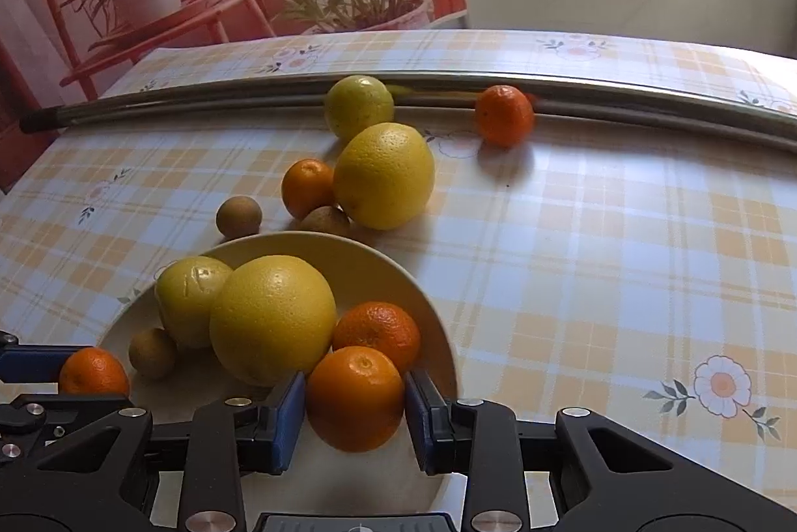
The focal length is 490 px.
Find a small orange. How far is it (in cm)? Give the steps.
Location: (353, 392)
Edge pixels: (354, 346), (354, 452)
Span in pixels = 452 − 346 = 106 px
Physical span ≈ 3.2 cm
Depth = focal length × physical span ÷ span in pixels = 490 × 3.2 ÷ 106 = 14.8 cm
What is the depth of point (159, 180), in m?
0.385
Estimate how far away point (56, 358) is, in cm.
20.1
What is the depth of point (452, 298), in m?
0.242
